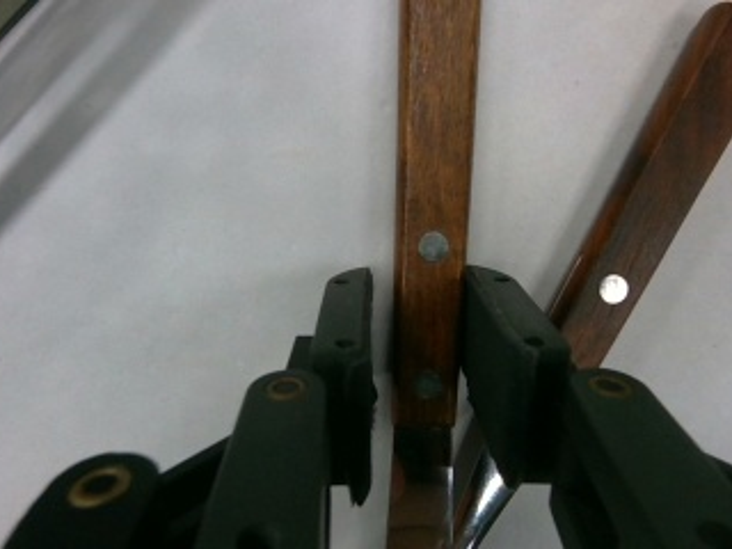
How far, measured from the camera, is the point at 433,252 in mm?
87

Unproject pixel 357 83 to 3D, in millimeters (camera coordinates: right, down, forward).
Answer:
(-2, -41, 106)

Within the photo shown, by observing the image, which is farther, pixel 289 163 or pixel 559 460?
pixel 289 163

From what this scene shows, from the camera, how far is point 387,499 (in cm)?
10.1

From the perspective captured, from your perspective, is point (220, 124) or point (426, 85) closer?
point (426, 85)

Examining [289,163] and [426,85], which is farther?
[289,163]

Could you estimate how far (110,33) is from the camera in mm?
105

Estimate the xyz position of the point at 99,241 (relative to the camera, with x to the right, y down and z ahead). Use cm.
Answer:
(-5.7, -0.7, 10.8)

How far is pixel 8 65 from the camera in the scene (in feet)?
0.346

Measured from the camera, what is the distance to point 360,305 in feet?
0.264

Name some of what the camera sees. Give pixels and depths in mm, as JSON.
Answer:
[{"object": "knife", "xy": [438, 207], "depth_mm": 86}, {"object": "fork", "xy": [669, 172], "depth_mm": 97}]

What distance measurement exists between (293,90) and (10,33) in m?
0.059

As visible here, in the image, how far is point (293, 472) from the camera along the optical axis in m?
0.052

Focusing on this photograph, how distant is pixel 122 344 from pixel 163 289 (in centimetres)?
1.5

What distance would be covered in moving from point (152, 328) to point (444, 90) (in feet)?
0.256

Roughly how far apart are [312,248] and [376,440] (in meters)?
0.042

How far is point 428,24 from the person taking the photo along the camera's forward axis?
83 mm

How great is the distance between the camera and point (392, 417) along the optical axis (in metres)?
0.092
